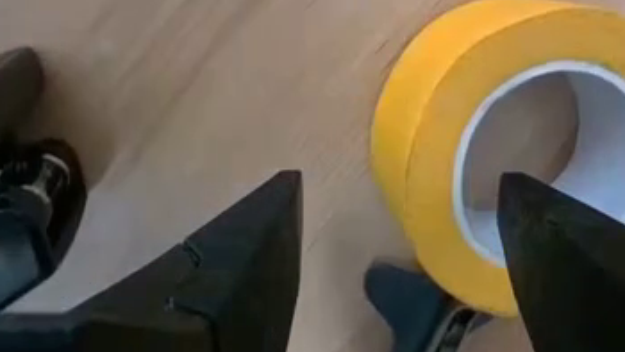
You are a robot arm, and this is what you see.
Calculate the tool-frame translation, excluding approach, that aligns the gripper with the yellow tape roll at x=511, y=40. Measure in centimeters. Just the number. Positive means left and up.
(-1.9, 3.1)
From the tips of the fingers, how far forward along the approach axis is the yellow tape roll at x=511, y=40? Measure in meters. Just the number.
0.007
